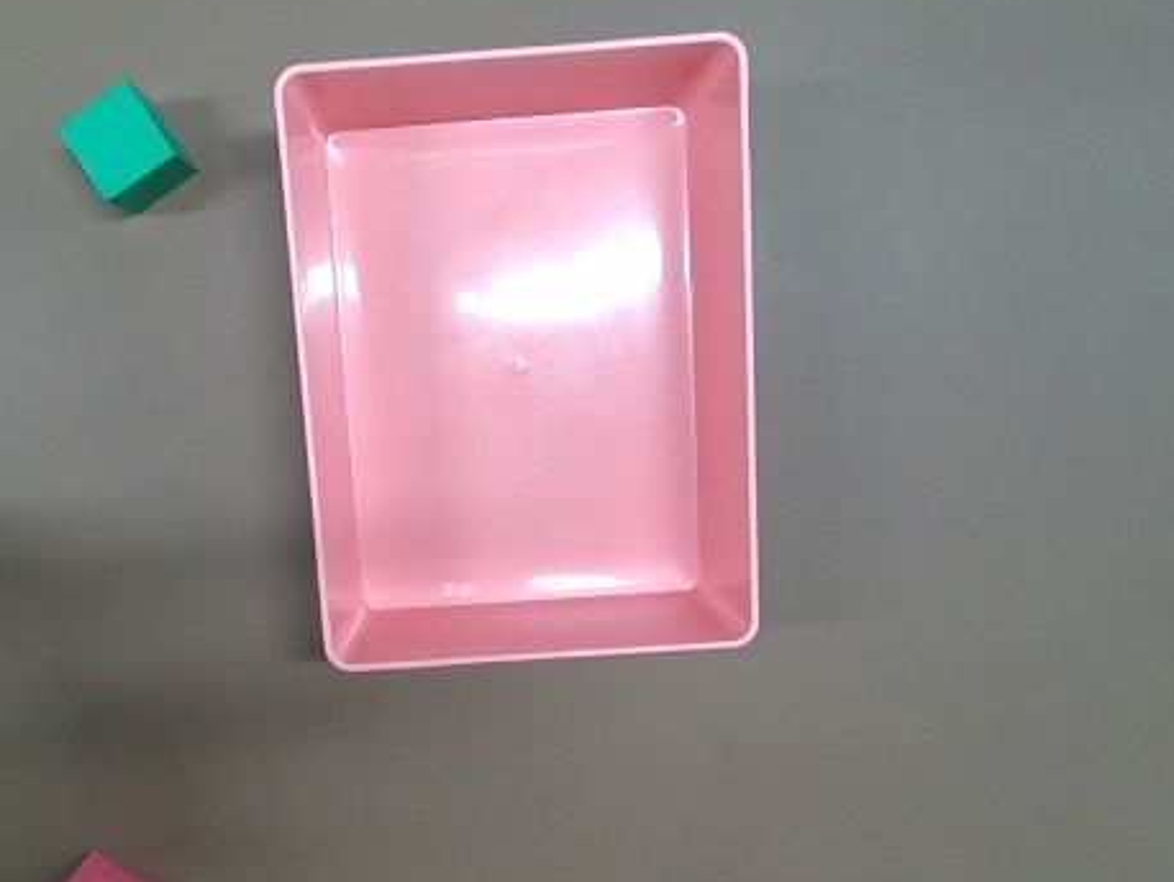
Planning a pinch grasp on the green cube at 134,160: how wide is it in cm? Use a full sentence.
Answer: Edge to edge, the green cube at 134,160 spans 5.4 cm.
